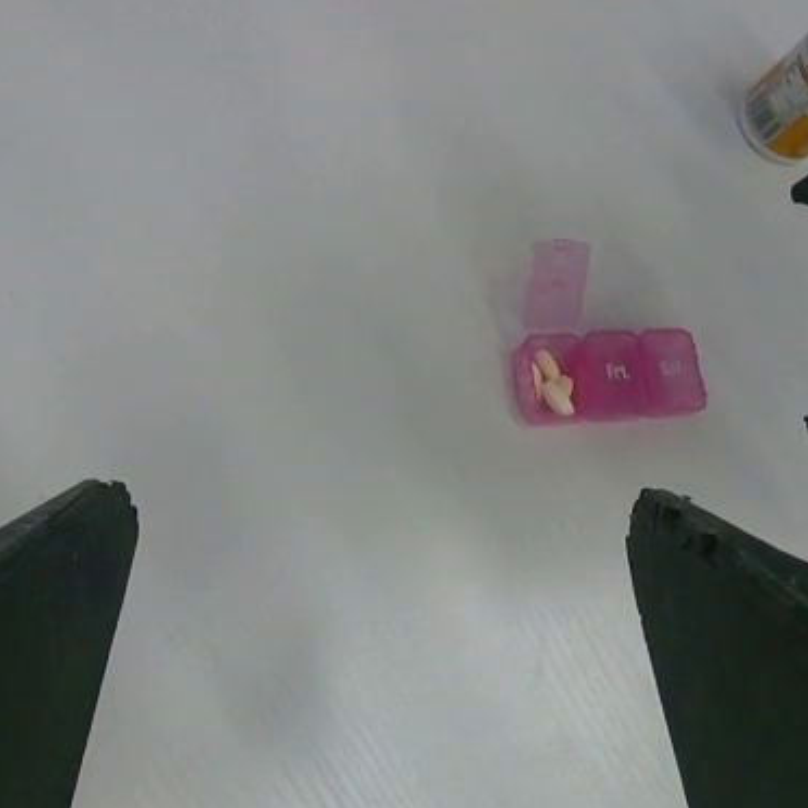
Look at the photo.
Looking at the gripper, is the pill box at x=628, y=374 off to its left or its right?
Right.
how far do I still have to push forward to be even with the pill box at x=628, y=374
Approximately 16.6 centimetres.
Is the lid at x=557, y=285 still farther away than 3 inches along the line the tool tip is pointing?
Yes.
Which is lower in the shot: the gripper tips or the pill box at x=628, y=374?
The gripper tips.
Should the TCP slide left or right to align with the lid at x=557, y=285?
Right.
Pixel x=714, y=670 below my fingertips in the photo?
Yes.
